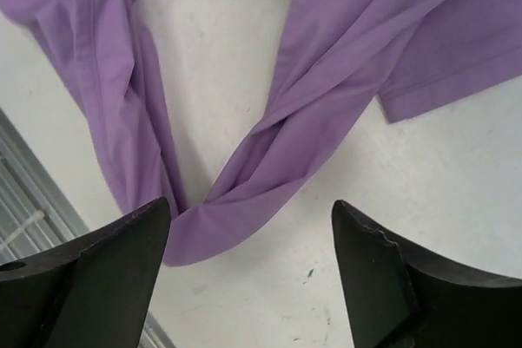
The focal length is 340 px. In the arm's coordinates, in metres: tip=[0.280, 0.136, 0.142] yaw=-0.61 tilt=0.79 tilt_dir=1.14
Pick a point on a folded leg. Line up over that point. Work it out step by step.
Folded leg: pixel (273, 174)
Spot straight below the gripper: (279, 179)
Error right in the image ~ -0.004 m
Error up in the image ~ 0.004 m
Image right, in the arm's axes = (cos(yaw), sin(yaw)) = (cos(-0.61), sin(-0.61)) = (0.820, -0.573)
Image up, in the arm's axes = (-sin(yaw), cos(yaw)) = (0.573, 0.820)
Move = error right * image right + error up * image up = -0.004 * (0.820, -0.573) + 0.004 * (0.573, 0.820) = (-0.001, 0.006) m
Target = tip + move = (0.280, 0.136) + (-0.001, 0.006) = (0.279, 0.142) m
Length of the move = sqrt((-0.001)**2 + 0.006**2) = 0.006 m
Already lined up (within 0.02 m)? 0.006 < 0.02, so yes
